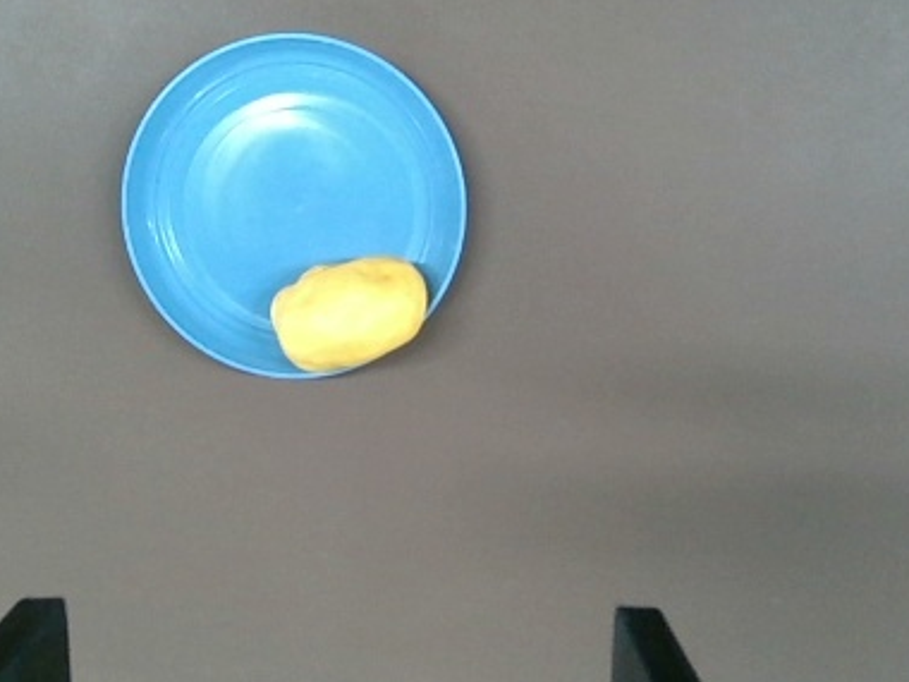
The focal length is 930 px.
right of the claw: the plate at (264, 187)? no
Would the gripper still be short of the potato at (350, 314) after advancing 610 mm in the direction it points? no
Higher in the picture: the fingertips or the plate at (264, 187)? the plate at (264, 187)
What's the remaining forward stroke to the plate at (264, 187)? 403 mm
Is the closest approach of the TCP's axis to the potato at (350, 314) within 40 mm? yes
